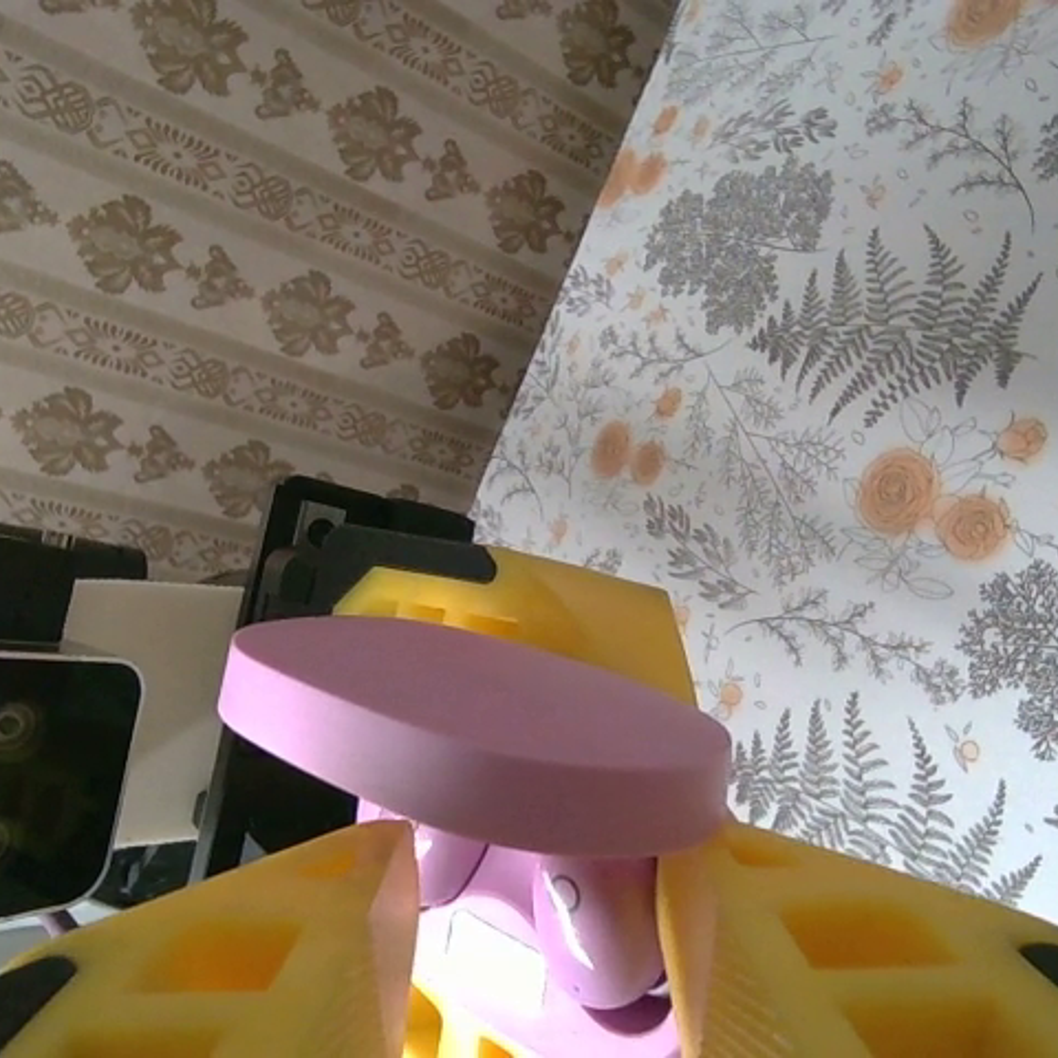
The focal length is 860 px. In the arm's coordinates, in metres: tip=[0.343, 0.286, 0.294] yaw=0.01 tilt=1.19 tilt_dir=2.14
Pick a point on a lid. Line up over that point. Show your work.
Lid: pixel (486, 739)
Spot straight below the gripper: (571, 858)
Offset right in the picture ≈ 0.016 m, ignoring height (the point only appears left of the landing spot because of the viewpoint)
Offset up in the picture ≈ 0.007 m
Picture right, in the arm's axes = (cos(yaw), sin(yaw)) = (cos(0.01), sin(0.01)) = (1.000, 0.010)
Picture up, in the arm's axes = (-sin(yaw), cos(yaw)) = (-0.010, 1.000)
Move = offset right × picture right + offset up × picture up = 0.016 × (1.000, 0.010) + 0.007 × (-0.010, 1.000) = (0.016, 0.007) m
New position = tip + move = (0.343, 0.286) + (0.016, 0.007) = (0.359, 0.293) m
Length of the move = √(0.016² + 0.007²) = 0.017 m
Lined up before the move (within 0.02 m)? 0.017 < 0.02, so yes
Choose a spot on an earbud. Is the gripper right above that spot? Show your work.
Earbud: pixel (605, 951)
Spot straight below the gripper: (571, 858)
Offset right in the picture ≈ -0.002 m
Offset up in the picture ≈ -0.010 m
Picture right, in the arm's axes = (cos(yaw), sin(yaw)) = (cos(0.01), sin(0.01)) = (1.000, 0.010)
Picture up, in the arm's axes = (-sin(yaw), cos(yaw)) = (-0.010, 1.000)
Move = offset right × picture right + offset up × picture up = -0.002 × (1.000, 0.010) + (-0.010) × (-0.010, 1.000) = (-0.002, -0.010) m
New position = tip + move = (0.343, 0.286) + (-0.002, -0.010) = (0.341, 0.276) m
Length of the move = √((-0.002)² + (-0.010)²) = 0.010 m
Lined up (within 0.02 m)? 0.010 < 0.02, so yes
